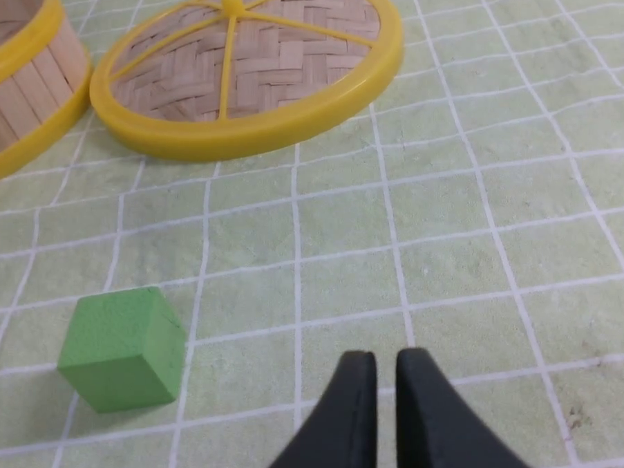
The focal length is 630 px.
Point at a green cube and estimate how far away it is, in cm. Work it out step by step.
Pixel: (121, 359)
Edges: (59, 360), (185, 341)
Size in pixels = √((185 − 59)² + (360 − 341)²) = 127 px
True size ≈ 5.2 cm
Depth = focal length × true size ÷ size in pixels = 630 × 5.2 ÷ 127 = 25.8 cm
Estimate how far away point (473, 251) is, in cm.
29.9
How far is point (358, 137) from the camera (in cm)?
38.0
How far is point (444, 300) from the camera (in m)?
0.281
